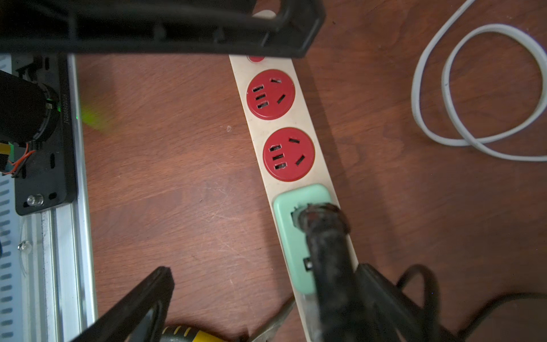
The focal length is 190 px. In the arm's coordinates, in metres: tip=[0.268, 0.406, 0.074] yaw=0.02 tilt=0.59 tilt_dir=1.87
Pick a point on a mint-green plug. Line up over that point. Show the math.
Mint-green plug: at (291, 225)
Going straight down, the gripper lands at: (279, 242)
Error right in the picture ≈ 0.012 m
Error up in the picture ≈ 0.021 m
Picture right, in the arm's axes = (cos(yaw), sin(yaw)) = (cos(0.02), sin(0.02)) = (1.000, 0.020)
Picture up, in the arm's axes = (-sin(yaw), cos(yaw)) = (-0.020, 1.000)
Move = error right × picture right + error up × picture up = 0.012 × (1.000, 0.020) + 0.021 × (-0.020, 1.000) = (0.012, 0.021) m
New position = tip + move = (0.268, 0.406) + (0.012, 0.021) = (0.280, 0.427) m
Distance to move = √(0.012² + 0.021²) = 0.024 m
Lined up before moving (within 0.02 m)? 0.024 ≥ 0.02, so no
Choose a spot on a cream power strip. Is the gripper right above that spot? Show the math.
Cream power strip: at (298, 124)
Going straight down, the gripper lands at: (279, 242)
Error right in the picture ≈ 0.017 m
Error up in the picture ≈ 0.081 m
Picture right, in the arm's axes = (cos(yaw), sin(yaw)) = (cos(0.02), sin(0.02)) = (1.000, 0.020)
Picture up, in the arm's axes = (-sin(yaw), cos(yaw)) = (-0.020, 1.000)
Move = error right × picture right + error up × picture up = 0.017 × (1.000, 0.020) + 0.081 × (-0.020, 1.000) = (0.015, 0.081) m
New position = tip + move = (0.268, 0.406) + (0.015, 0.081) = (0.283, 0.487) m
Distance to move = √(0.015² + 0.081²) = 0.082 m
Lined up (within 0.02 m)? 0.082 ≥ 0.02, so no
